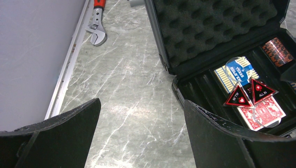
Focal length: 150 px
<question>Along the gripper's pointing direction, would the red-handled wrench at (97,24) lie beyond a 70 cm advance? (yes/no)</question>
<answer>No</answer>
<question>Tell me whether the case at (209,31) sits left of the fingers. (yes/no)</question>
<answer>No</answer>
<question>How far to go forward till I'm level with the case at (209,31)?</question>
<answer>22.2 cm</answer>
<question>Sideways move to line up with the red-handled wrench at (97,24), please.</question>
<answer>14.7 cm left</answer>
